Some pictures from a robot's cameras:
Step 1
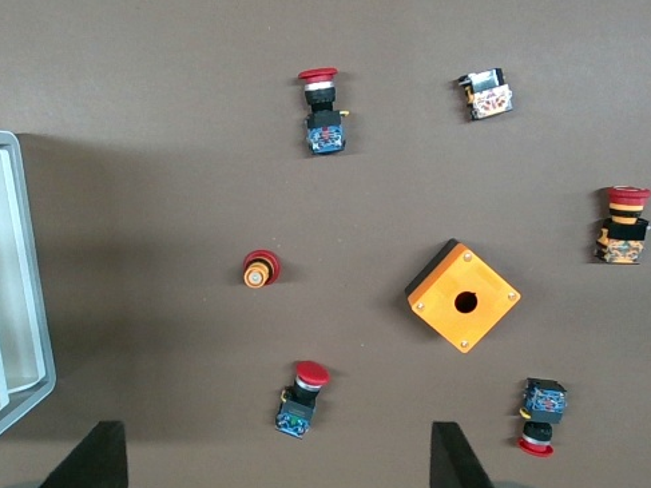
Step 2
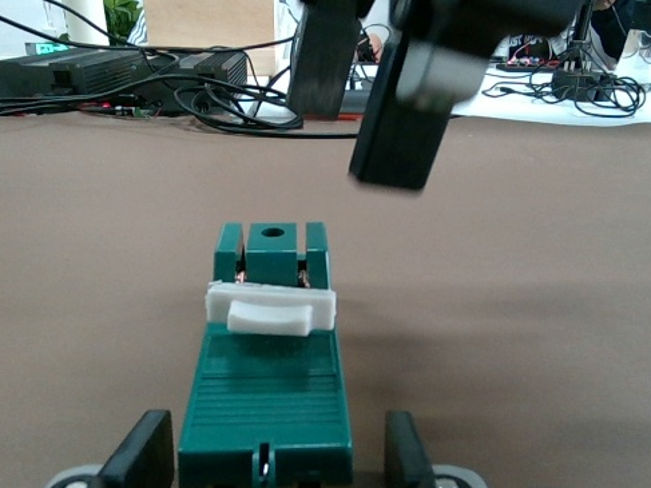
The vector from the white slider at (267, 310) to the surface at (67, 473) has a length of 74 mm.
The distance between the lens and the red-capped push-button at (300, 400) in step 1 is 557 mm.
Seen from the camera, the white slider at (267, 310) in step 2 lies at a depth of 149 mm.
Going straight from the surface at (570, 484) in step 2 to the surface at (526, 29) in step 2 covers 128 mm.
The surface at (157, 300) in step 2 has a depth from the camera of 242 mm.
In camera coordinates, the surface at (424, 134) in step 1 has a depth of 522 mm.
